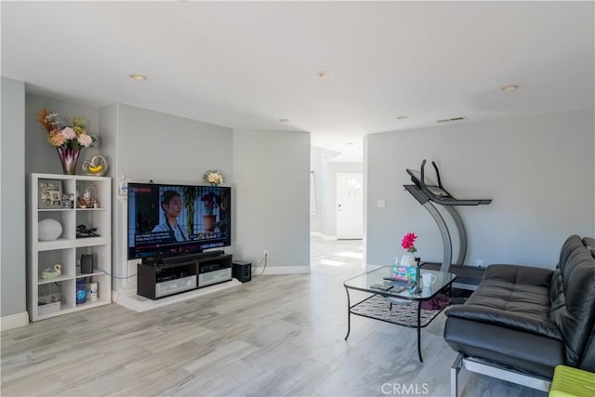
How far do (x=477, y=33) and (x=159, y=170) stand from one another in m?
3.74

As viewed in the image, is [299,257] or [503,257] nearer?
[503,257]

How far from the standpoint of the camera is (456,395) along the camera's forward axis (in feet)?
6.73

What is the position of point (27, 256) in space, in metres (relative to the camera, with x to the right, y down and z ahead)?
(-2.75, 0.59, 3.27)

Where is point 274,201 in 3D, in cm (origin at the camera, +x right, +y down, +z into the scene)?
(-38, 5, 533)

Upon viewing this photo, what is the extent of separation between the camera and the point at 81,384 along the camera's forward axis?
86.3 inches

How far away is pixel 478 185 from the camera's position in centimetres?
466

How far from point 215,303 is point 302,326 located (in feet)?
4.08

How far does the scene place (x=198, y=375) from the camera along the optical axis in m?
2.32

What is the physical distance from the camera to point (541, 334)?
1854 mm

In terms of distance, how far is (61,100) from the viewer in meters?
3.74

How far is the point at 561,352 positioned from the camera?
5.79 feet

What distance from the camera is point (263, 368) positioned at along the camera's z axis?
2.41m

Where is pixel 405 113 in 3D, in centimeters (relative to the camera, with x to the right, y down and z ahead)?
(141, -110, 418)

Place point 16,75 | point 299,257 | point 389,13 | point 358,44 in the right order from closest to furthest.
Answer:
point 389,13 → point 358,44 → point 16,75 → point 299,257

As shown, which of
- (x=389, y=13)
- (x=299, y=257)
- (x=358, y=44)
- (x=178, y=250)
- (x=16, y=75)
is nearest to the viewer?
(x=389, y=13)

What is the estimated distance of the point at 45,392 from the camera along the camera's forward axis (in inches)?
82.7

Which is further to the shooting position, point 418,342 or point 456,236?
point 456,236

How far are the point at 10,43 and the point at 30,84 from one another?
3.30ft

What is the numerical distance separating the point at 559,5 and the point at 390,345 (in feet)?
8.71

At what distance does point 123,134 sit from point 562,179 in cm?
554

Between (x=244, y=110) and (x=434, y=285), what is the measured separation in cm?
293

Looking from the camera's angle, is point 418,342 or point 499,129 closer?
point 418,342
